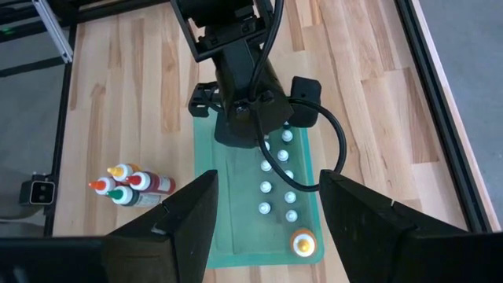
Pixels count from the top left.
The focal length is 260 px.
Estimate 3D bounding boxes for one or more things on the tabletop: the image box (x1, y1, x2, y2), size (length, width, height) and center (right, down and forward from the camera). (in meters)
glue bottle: [107, 164, 141, 182], [0.030, 0.024, 0.108], [-0.194, 0.057, 0.437] m

